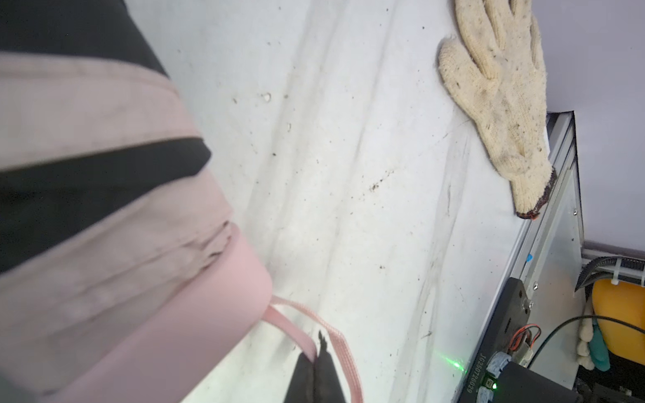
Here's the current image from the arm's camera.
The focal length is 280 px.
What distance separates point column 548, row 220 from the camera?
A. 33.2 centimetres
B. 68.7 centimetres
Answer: A
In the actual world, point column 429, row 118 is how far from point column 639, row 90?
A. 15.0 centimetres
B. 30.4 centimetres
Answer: B
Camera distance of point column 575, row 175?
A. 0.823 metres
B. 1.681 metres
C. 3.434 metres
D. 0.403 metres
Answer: D
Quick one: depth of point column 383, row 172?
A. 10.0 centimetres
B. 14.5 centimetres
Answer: B
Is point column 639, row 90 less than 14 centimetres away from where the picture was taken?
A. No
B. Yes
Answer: A
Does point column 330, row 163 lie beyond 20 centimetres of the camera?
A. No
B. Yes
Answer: A
